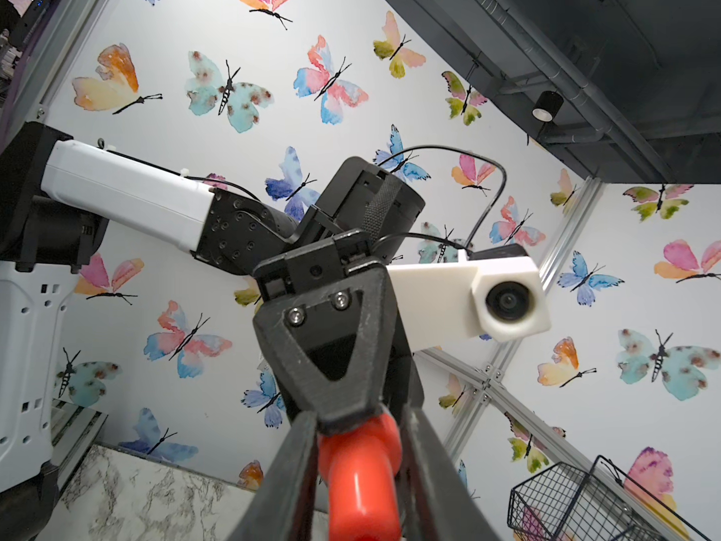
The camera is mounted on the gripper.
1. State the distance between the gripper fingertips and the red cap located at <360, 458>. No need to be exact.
Approximately 1 centimetre.
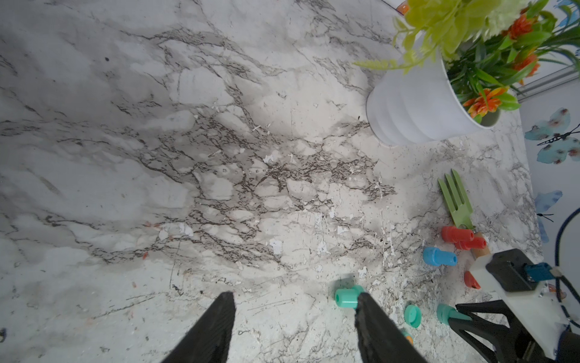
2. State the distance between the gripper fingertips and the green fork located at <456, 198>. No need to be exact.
Approximately 41 centimetres.
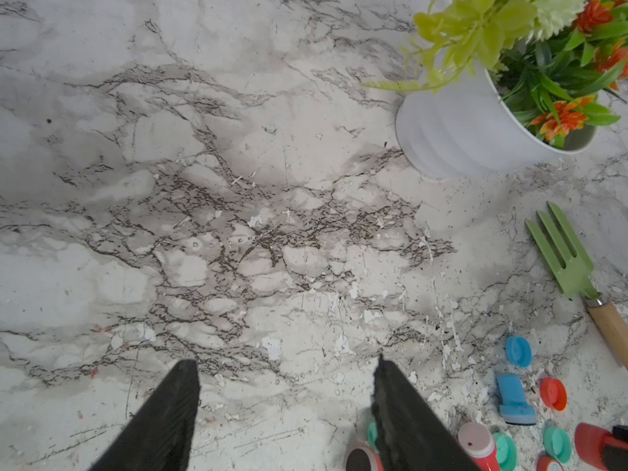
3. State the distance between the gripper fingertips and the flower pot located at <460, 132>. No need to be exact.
Approximately 23 centimetres.
